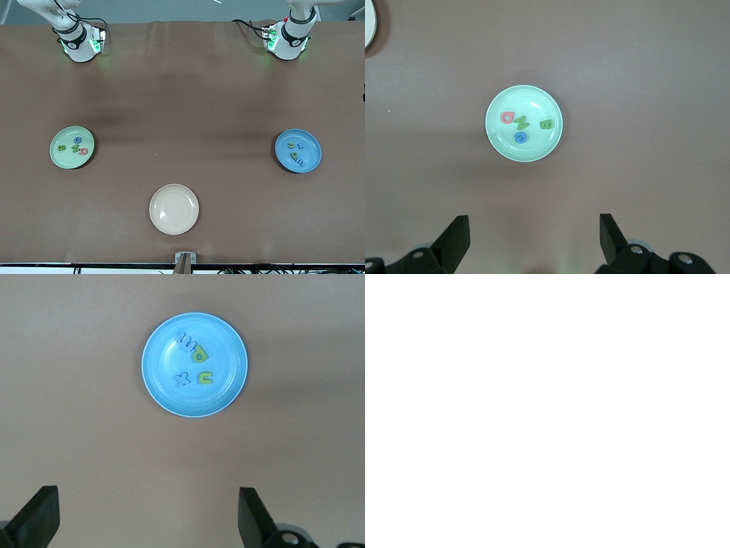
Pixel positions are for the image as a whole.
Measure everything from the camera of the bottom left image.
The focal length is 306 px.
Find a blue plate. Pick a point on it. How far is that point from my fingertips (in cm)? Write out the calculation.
Where the fingertips would meet: at (148, 504), depth ≈ 16.4 cm
Blue plate: at (193, 364), depth ≈ 59.6 cm
Forward = object depth - fingertip depth = 59.6 - 16.4 = 43.2 cm
Right of the fingertips ≈ 6.1 cm
Down from the fingertips ≈ -11.1 cm
Distance = sqrt(forward^2 + right^2 + down^2) = sqrt(43.2^2 + 6.1^2 + (-11.1)^2) = 45.0 cm
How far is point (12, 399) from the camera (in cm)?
63.4
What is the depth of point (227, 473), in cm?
64.4
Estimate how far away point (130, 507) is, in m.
0.672
